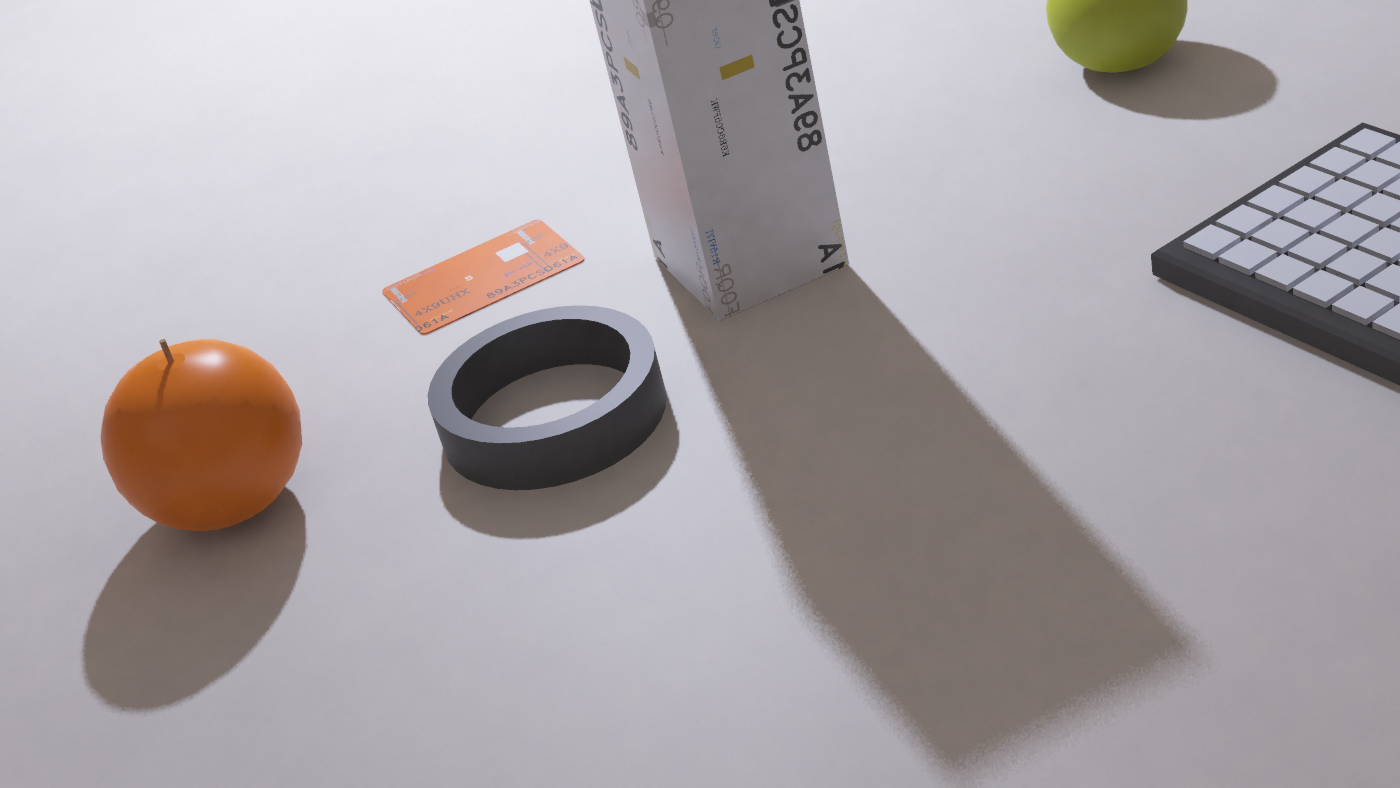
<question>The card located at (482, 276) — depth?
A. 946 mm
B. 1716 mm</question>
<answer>A</answer>
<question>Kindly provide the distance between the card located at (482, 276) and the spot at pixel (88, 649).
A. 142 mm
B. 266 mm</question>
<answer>B</answer>
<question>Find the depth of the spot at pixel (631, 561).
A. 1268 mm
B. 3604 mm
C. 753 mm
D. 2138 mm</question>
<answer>C</answer>
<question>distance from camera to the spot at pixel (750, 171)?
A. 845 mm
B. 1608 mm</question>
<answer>A</answer>
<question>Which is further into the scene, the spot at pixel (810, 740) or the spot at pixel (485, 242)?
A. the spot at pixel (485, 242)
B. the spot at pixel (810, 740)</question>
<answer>A</answer>
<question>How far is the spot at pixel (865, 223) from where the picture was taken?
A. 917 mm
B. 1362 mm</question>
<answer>A</answer>
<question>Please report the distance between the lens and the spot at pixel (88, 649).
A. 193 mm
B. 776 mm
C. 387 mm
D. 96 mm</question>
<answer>B</answer>
